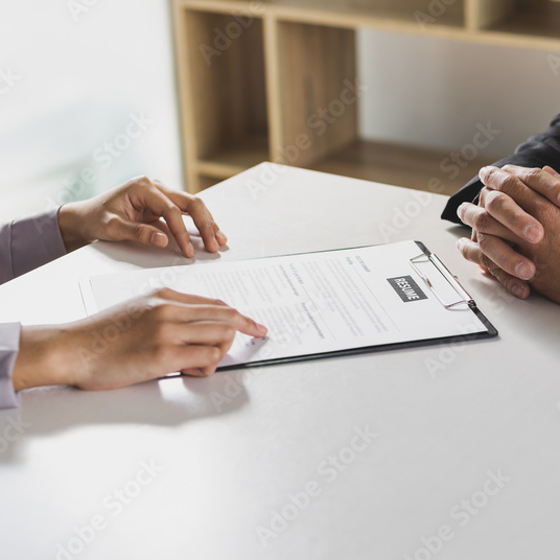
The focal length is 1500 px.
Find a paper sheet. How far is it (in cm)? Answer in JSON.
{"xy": [313, 298], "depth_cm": 111.1}
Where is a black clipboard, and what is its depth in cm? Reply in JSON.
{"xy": [416, 265], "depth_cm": 116.5}
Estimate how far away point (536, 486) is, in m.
0.911
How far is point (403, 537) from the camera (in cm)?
87.4
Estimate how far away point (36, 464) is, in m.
0.930
